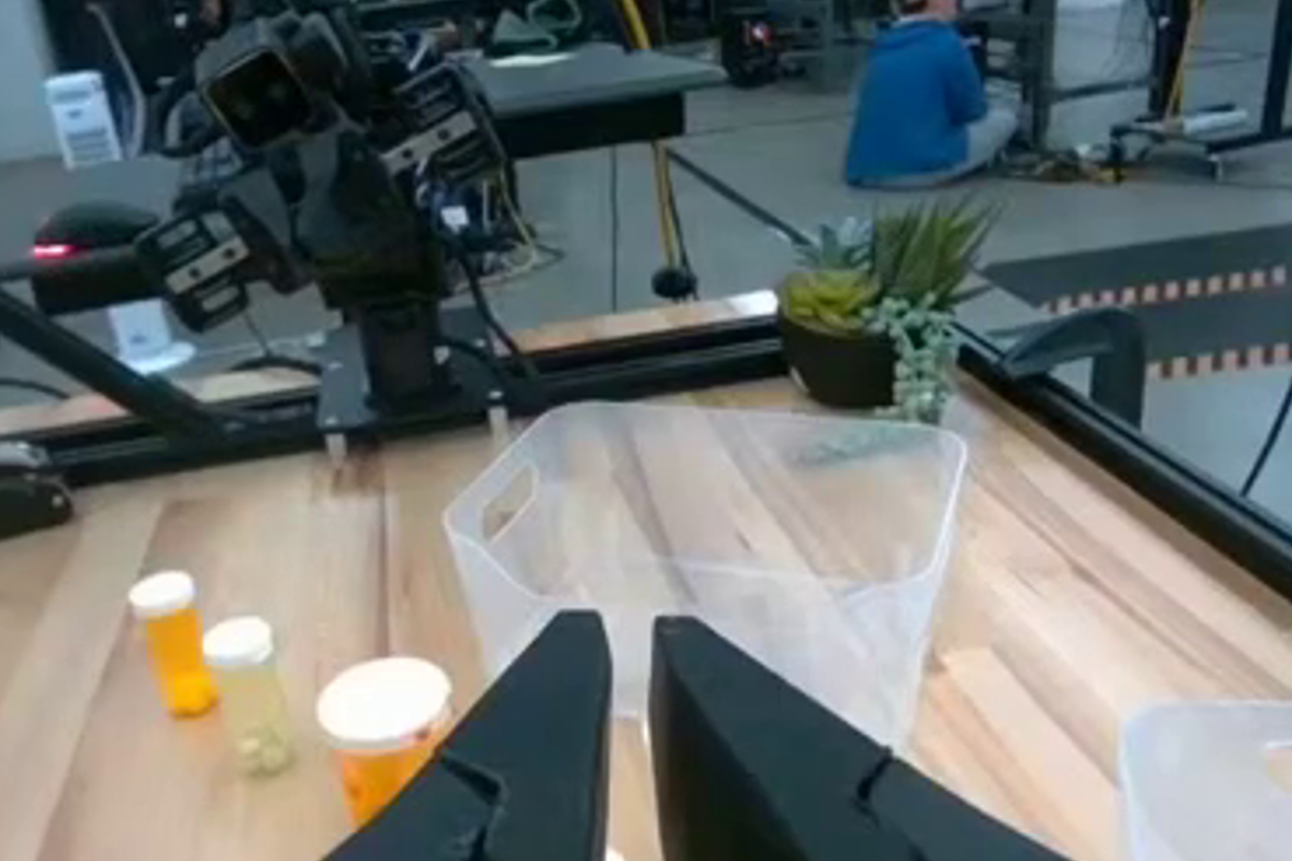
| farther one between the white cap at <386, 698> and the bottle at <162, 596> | bottle |
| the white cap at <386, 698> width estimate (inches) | 1.7 |
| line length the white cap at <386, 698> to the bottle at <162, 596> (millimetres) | 147 |
